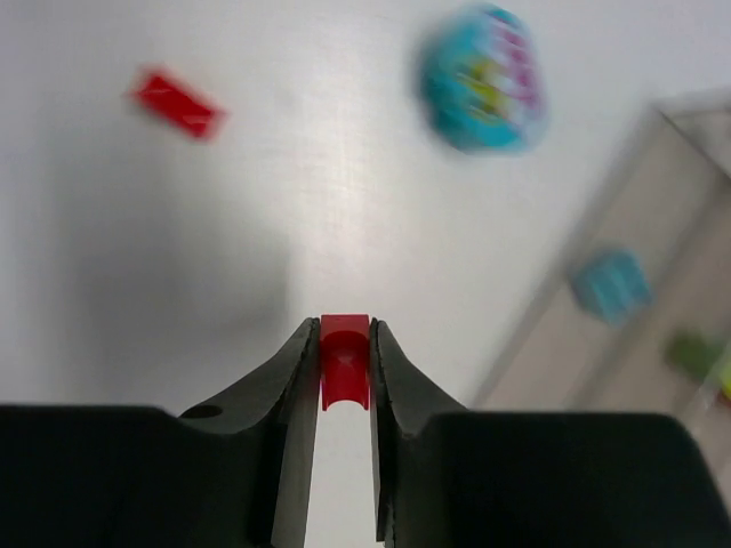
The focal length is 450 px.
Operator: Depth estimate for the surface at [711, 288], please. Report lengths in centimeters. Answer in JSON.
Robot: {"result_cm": 30.7}
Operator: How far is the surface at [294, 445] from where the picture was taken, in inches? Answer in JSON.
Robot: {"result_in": 3.1}
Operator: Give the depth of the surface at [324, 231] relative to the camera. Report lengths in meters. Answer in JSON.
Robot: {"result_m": 0.230}
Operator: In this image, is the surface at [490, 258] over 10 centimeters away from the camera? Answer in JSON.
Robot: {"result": true}
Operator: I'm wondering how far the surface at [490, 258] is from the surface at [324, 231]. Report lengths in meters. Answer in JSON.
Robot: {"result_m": 0.098}
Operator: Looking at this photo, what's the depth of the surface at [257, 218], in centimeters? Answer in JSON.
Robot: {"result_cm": 22.0}
